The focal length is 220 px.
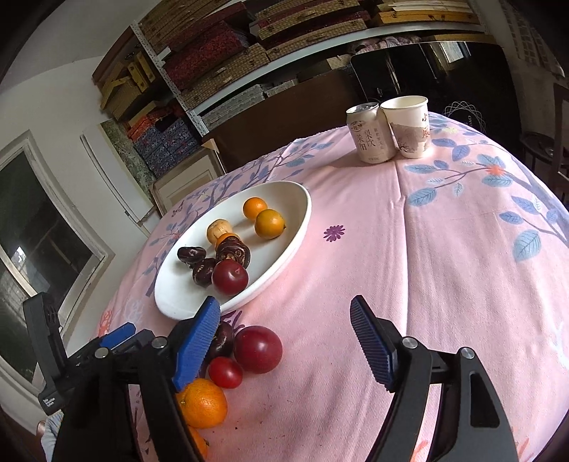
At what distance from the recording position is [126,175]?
1.218 metres

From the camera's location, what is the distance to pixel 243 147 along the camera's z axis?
1.142 metres

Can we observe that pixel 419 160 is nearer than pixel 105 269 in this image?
Yes

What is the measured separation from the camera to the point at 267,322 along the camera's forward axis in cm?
20.0

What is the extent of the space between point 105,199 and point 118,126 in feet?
1.984

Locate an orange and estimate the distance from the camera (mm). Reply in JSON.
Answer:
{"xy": [203, 402], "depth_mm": 124}

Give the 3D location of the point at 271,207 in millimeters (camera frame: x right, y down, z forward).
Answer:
(-23, -56, 341)

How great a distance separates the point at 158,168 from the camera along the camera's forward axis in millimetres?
1398

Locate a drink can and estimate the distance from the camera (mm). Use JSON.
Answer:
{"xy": [371, 132], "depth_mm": 273}

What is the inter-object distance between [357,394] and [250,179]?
0.478m

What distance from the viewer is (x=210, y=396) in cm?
13.2

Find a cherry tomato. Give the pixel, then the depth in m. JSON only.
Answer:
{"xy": [225, 371], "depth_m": 0.154}

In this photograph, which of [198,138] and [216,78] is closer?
[216,78]

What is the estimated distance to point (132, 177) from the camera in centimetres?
127.5

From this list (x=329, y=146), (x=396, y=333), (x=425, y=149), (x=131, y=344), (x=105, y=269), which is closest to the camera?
(x=396, y=333)

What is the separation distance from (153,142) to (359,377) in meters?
1.719

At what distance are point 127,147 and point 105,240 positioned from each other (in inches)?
28.44

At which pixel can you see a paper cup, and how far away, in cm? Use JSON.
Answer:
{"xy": [408, 126], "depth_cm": 23.4}

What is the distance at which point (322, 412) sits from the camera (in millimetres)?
117

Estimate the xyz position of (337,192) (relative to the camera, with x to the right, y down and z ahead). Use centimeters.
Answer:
(7.3, -7.0, 30.0)

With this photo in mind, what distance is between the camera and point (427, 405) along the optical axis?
8.5 centimetres
